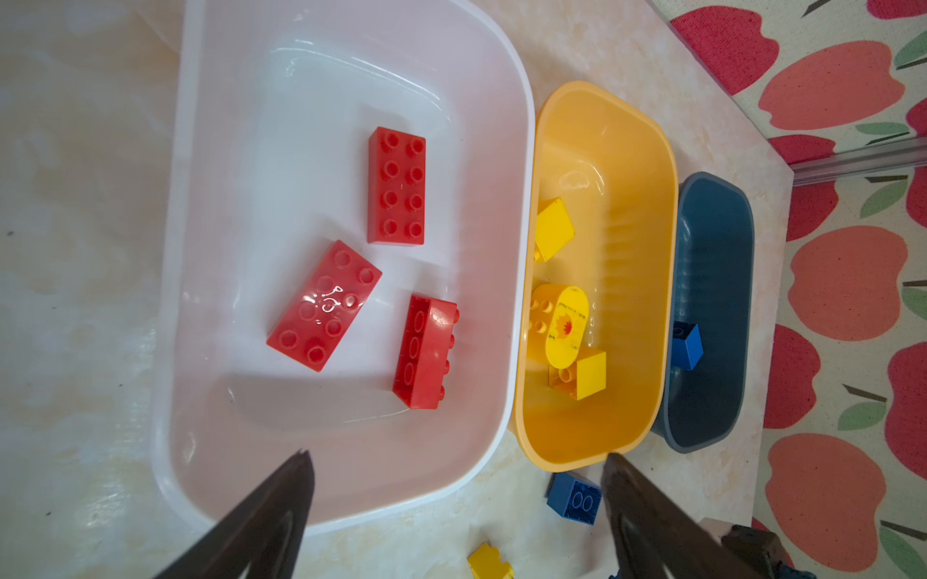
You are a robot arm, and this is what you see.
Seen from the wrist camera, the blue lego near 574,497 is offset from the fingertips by 11.1 centimetres right.
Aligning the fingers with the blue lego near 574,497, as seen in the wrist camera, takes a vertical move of 21.1 centimetres down.
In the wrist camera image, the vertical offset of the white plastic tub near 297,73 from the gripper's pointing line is 10.5 centimetres up.
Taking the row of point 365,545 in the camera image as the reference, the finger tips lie above it.
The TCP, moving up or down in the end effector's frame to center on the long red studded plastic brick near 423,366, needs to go 4.4 centimetres down.
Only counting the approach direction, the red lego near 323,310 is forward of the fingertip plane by 9.4 centimetres.
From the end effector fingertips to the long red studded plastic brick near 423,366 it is 10.7 centimetres.
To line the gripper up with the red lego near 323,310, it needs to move 7.2 centimetres left.
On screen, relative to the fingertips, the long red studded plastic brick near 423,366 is higher.
